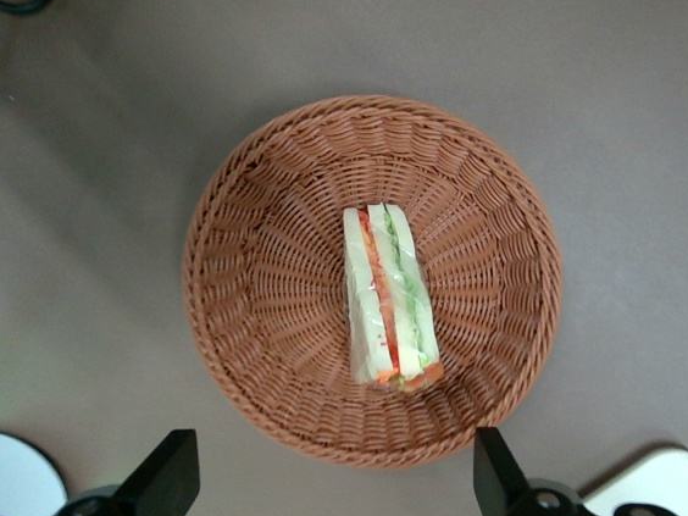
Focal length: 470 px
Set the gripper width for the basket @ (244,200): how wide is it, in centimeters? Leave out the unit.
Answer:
28.9
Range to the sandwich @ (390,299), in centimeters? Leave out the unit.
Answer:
31.4
